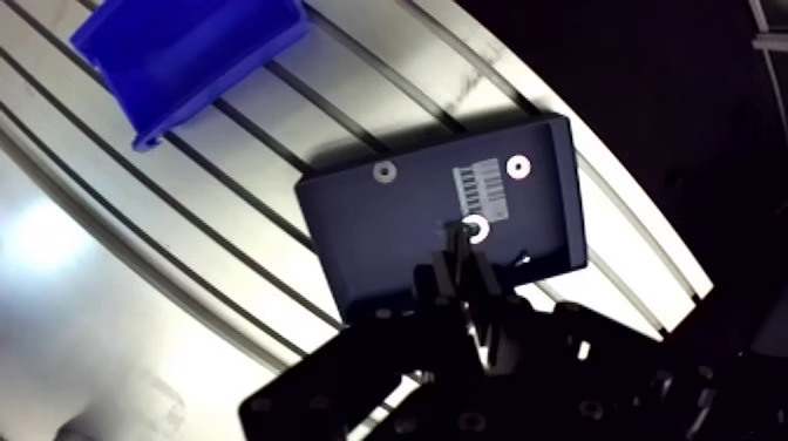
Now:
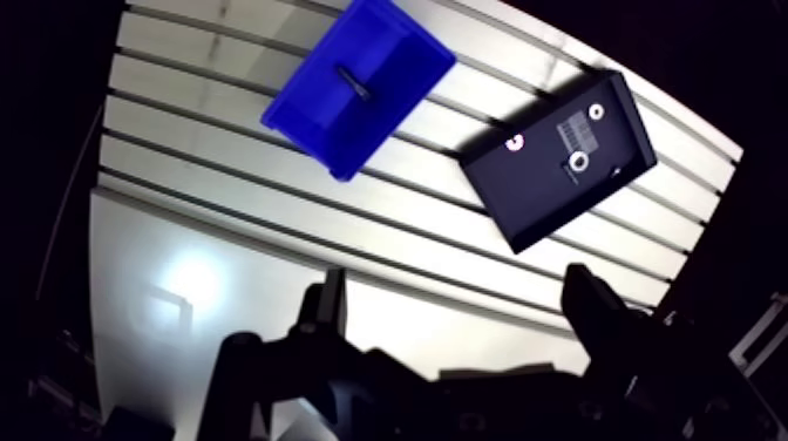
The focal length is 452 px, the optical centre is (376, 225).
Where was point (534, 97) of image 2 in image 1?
[433, 121]
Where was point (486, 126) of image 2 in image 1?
[355, 141]
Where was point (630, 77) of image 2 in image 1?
[582, 134]
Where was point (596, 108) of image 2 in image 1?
[519, 161]
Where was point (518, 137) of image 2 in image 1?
[392, 167]
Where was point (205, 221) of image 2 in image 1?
[28, 154]
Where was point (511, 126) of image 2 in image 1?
[388, 149]
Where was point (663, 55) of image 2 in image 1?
[656, 166]
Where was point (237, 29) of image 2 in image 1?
out of view
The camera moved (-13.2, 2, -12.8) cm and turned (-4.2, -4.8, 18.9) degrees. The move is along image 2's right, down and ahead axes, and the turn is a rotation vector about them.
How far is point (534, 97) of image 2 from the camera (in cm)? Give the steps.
Match in image 1: (433, 121)
Lens distortion: too large to triangulate
Depth ≈ 45.0 cm
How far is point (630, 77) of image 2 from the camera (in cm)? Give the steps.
Match in image 1: (582, 134)
Lens distortion: too large to triangulate
Depth ≈ 43.7 cm
